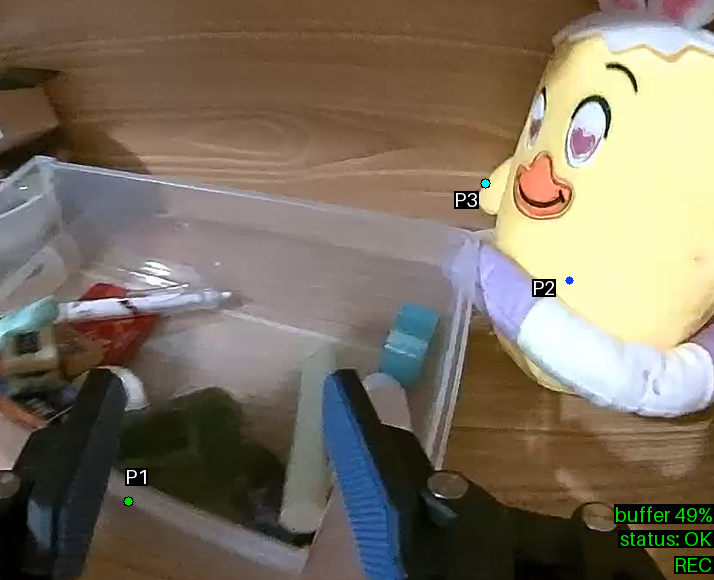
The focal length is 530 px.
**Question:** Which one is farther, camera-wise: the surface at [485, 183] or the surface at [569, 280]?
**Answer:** The surface at [485, 183] is the farther one.

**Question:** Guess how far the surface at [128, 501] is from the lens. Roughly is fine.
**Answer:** I'd say 0.13 metres.

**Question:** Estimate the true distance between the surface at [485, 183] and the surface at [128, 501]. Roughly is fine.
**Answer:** About 0.28 metres.

